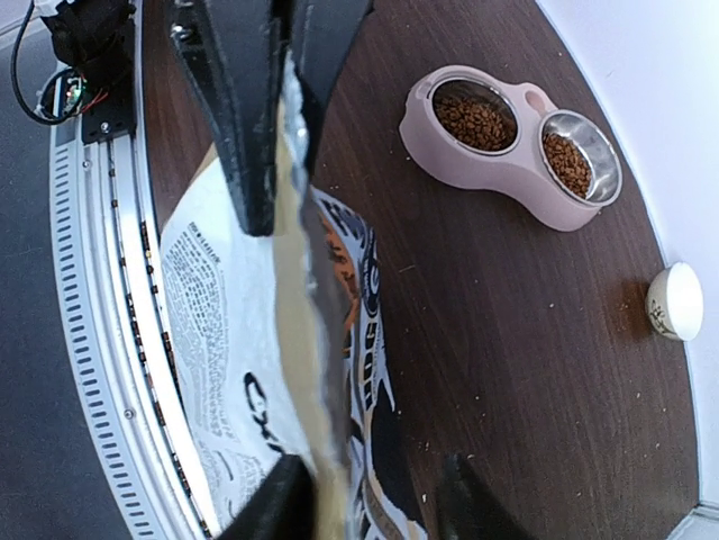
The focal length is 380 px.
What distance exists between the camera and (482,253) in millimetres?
427

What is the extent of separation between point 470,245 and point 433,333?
0.110m

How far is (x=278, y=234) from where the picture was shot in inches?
3.27

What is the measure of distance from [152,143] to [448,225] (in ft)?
1.152

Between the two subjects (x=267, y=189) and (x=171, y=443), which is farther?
(x=171, y=443)

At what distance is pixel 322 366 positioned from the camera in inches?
2.86

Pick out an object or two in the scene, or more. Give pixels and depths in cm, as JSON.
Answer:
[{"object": "pink feeder", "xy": [494, 169], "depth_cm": 40.8}]

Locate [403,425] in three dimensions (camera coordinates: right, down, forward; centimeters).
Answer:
(4.0, 16.2, 36.7)

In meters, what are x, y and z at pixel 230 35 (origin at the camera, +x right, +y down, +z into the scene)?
(-0.026, -0.045, 0.062)

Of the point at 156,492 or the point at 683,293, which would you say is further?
the point at 683,293

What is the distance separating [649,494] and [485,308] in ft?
1.505

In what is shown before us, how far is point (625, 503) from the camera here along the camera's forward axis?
1.336ft

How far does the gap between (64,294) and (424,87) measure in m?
0.459

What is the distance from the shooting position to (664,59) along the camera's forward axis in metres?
0.416

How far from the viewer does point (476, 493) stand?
69 mm

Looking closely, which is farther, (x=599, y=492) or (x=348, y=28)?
(x=599, y=492)

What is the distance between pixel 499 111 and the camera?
0.436 m

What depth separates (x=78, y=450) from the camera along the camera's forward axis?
0.283 m
